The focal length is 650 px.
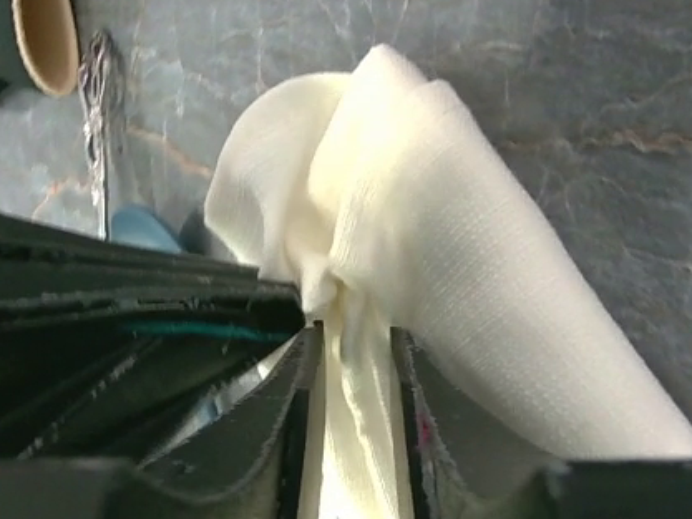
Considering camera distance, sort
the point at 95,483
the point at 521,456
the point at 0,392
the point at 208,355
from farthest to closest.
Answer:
the point at 208,355
the point at 0,392
the point at 521,456
the point at 95,483

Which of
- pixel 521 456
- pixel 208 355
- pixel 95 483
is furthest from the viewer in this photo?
pixel 208 355

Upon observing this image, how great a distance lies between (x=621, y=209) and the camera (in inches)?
4.70

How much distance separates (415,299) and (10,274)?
7.3 centimetres

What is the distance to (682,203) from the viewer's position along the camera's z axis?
4.39 inches

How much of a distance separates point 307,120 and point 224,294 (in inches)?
1.62

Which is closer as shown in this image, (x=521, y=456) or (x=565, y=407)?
(x=521, y=456)

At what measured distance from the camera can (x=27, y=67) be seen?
25.3 cm

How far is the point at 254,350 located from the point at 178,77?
0.392 ft

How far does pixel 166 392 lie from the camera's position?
12.8cm

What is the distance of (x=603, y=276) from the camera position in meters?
0.12

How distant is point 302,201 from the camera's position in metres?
0.14

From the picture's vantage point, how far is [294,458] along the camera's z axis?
0.10 m

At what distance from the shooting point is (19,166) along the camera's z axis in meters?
0.34

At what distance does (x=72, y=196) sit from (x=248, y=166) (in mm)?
186

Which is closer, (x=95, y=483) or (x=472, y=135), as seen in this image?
(x=95, y=483)

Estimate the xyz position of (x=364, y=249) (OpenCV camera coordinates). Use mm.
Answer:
(4, -2, 134)

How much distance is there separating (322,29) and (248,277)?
0.07m

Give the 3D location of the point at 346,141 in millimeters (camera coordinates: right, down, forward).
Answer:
(0, -24, 134)

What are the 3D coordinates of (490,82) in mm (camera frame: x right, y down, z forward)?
(30, -37, 135)

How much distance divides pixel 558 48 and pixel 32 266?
103mm

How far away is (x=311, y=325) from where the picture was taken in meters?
0.14

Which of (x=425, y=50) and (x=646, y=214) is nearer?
(x=646, y=214)
